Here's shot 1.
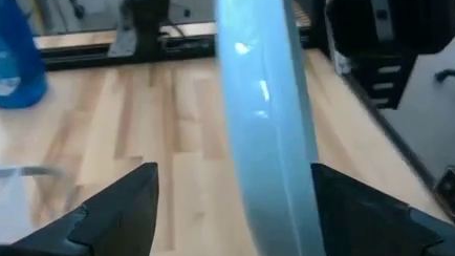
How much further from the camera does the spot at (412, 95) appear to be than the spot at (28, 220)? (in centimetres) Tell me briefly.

The spot at (412, 95) sits 174.6 cm further back.

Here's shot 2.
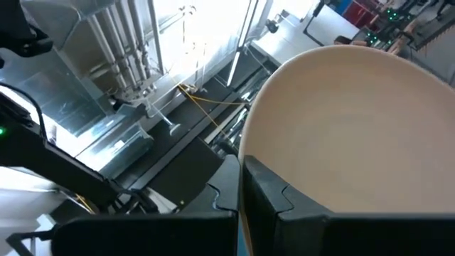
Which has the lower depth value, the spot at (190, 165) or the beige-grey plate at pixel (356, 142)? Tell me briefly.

The beige-grey plate at pixel (356, 142) is nearer the lens.

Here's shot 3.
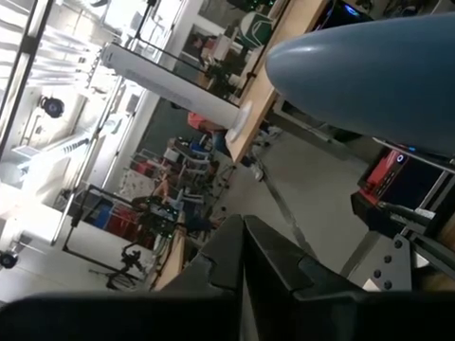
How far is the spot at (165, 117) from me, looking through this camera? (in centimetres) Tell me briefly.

Estimated at 423.2 cm.

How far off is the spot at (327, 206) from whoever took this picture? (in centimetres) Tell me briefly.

Somewhere near 211.5 cm.

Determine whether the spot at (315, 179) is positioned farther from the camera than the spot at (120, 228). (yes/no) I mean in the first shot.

yes

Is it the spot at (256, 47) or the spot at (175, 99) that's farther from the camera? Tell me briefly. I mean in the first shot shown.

The spot at (175, 99) is the farther one.

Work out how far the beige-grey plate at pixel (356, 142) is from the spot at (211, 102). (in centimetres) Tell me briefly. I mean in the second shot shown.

454.8 cm or so.

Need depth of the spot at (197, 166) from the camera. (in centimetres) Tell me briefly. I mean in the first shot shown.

It's 47.5 cm away.

